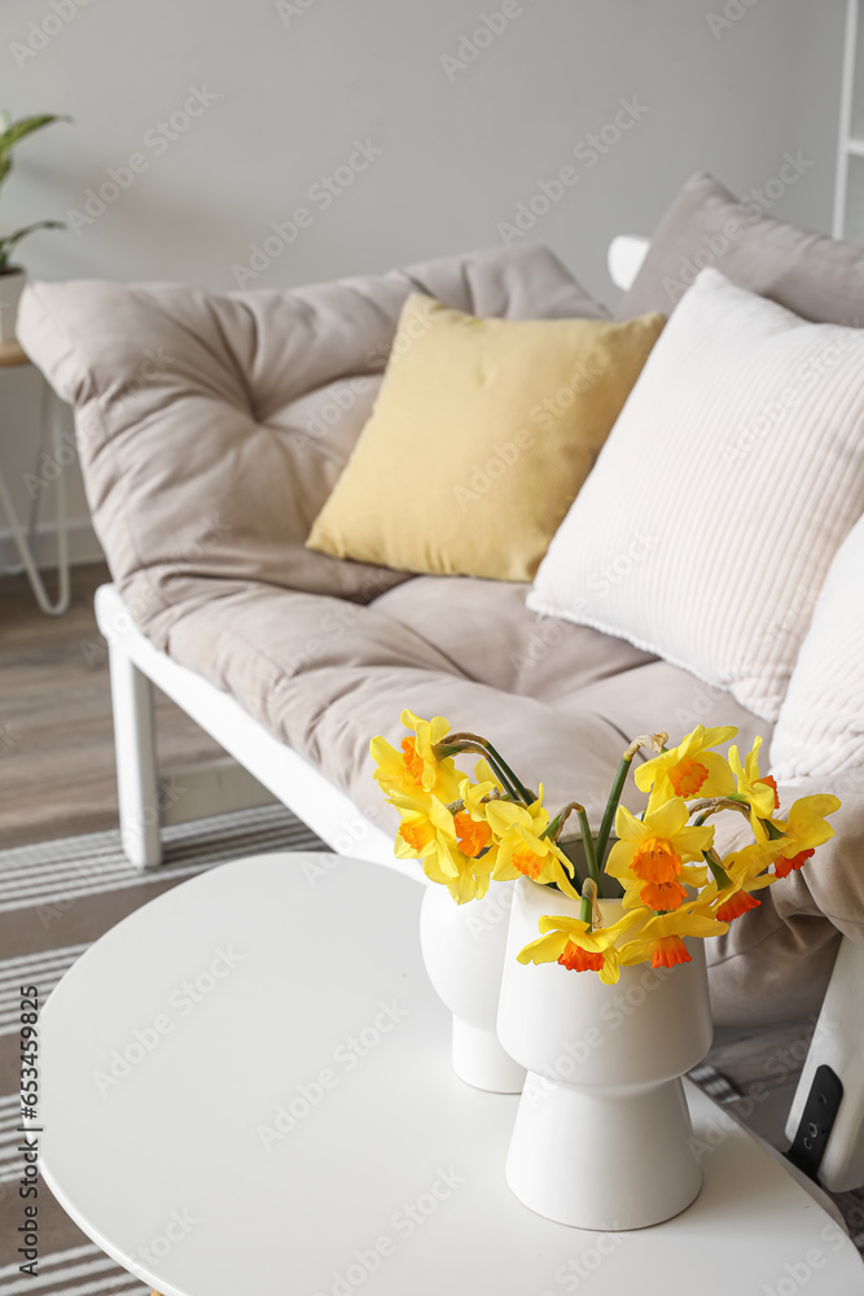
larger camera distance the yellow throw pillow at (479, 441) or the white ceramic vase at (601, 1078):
the yellow throw pillow
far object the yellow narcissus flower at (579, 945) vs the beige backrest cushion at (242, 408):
the beige backrest cushion
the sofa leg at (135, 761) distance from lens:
2.5 metres
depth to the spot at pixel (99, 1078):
1.6 metres
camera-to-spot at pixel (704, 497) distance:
2.0 metres
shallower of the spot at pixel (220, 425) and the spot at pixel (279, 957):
the spot at pixel (279, 957)
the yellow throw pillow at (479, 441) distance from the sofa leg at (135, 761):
0.6 metres
